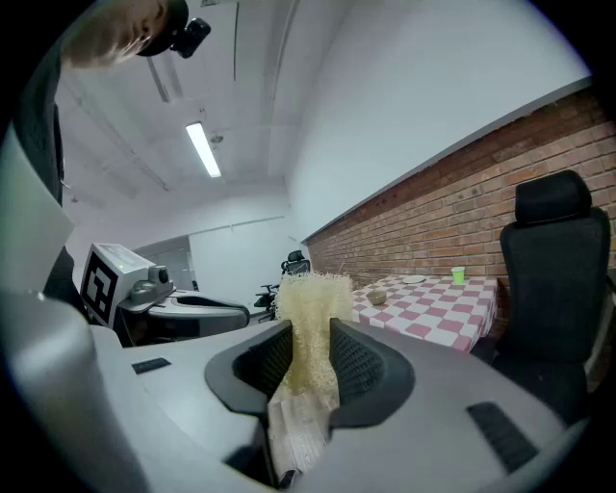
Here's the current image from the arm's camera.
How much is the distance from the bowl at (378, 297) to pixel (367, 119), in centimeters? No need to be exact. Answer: about 126 cm
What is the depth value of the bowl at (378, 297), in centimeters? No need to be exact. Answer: about 78 cm
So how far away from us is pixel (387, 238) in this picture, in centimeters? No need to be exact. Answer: about 119 cm
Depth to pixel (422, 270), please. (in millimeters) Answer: about 911 mm
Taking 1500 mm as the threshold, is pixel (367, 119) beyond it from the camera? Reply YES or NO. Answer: NO
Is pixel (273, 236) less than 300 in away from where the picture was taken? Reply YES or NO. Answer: YES
